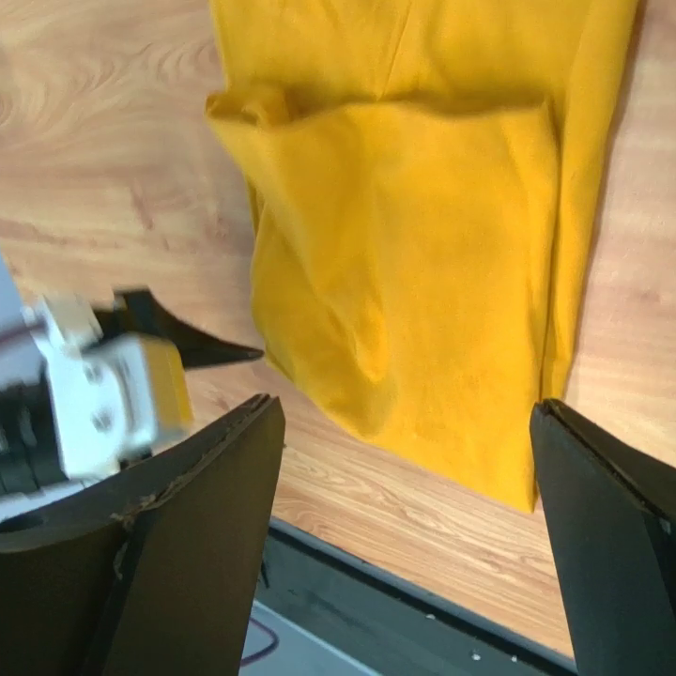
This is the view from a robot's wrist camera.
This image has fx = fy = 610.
how much further does the gripper need to advance to be level with the yellow cloth @ 411,114
[metres] Answer: 0.154
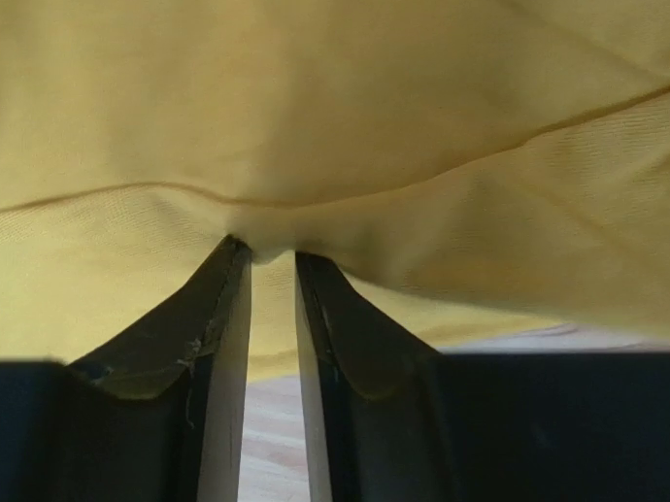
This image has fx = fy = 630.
how much further does the gripper need to advance to be level with the yellow cloth @ 472,57
[metres] Answer: 0.010
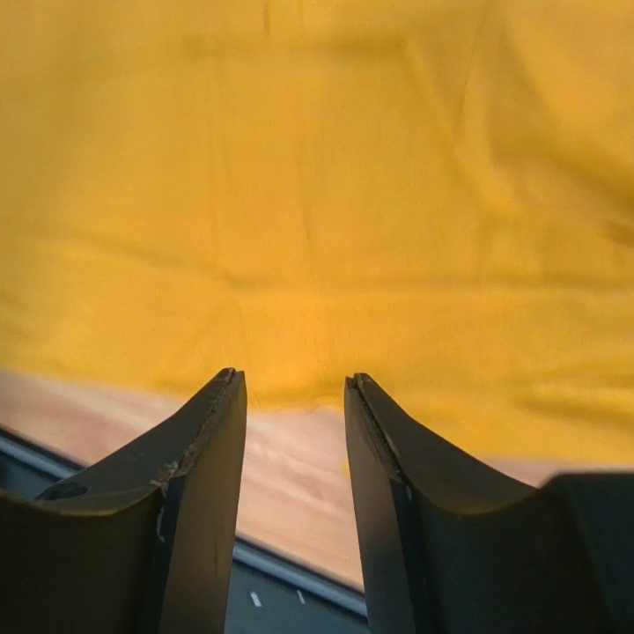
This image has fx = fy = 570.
how much further does the gripper need to advance to be level with the yellow cloth @ 468,199
[metres] Answer: 0.157
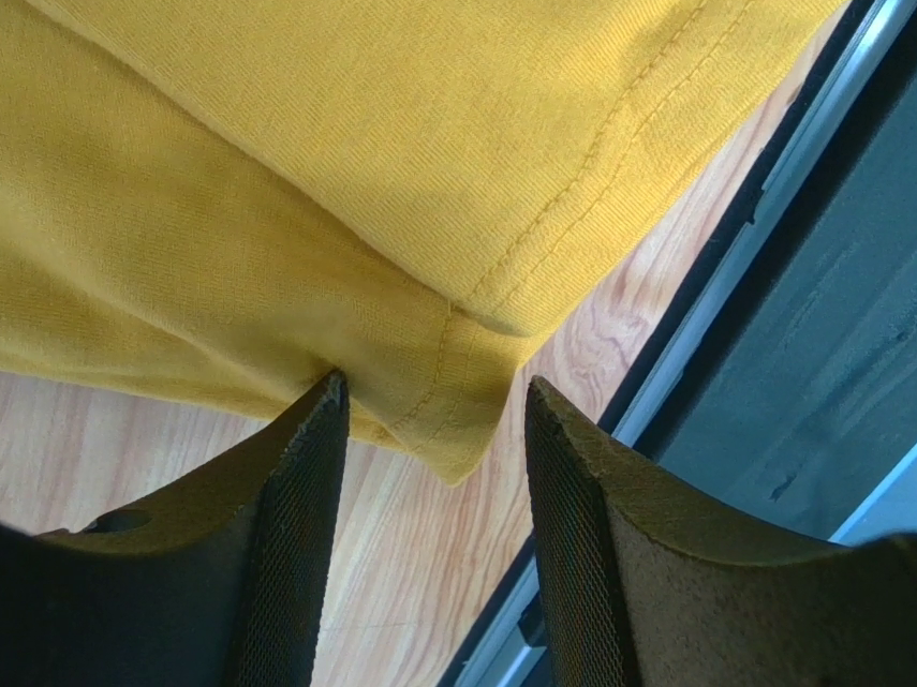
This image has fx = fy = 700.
how much further does the gripper need to advance to be level with the yellow cloth @ 202,158
[metres] Answer: 0.010
